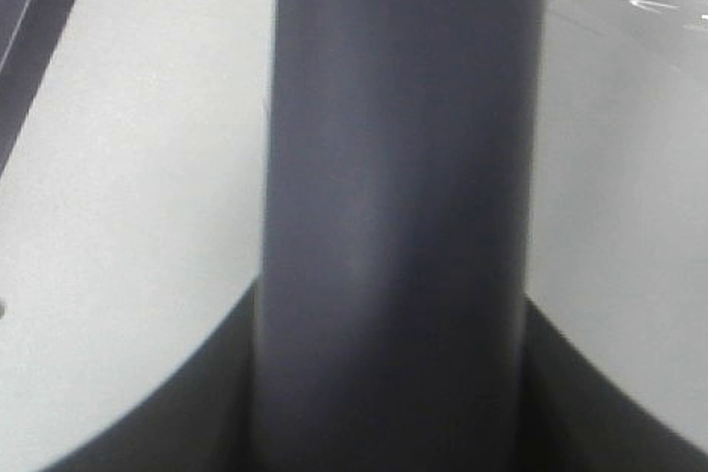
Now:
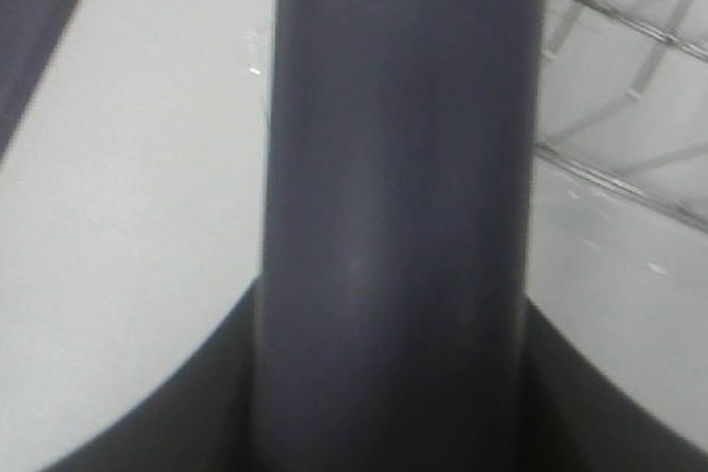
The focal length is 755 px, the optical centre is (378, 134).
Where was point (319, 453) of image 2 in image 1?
moved
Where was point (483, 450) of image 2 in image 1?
on the gripper
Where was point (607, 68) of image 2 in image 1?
out of view
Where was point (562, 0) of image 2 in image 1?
out of view
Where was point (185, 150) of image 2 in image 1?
hidden
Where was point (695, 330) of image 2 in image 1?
out of view
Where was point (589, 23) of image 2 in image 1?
out of view
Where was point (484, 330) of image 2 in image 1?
on the gripper
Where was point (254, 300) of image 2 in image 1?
on the gripper
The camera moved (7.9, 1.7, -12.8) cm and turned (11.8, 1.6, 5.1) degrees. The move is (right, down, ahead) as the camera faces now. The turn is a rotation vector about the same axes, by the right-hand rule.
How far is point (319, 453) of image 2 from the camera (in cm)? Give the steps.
Same point in image 1: it moved, so can't triangulate
Depth by eye ~ 8.2 cm
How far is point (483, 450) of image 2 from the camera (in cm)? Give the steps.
Same point in image 1: it moves with the camera, so can't triangulate
Depth by eye ~ 8.5 cm
